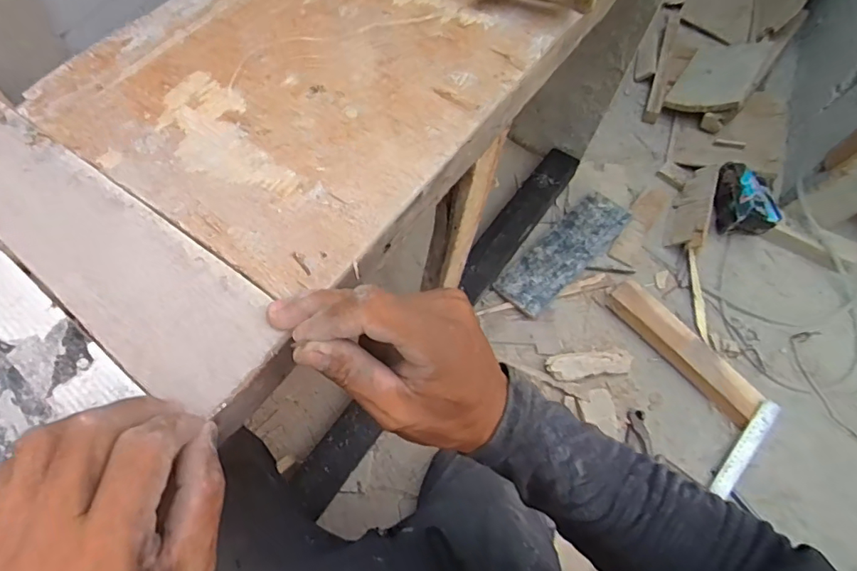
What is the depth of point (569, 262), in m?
1.01
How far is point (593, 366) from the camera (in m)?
0.89
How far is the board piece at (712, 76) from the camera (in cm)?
120.9
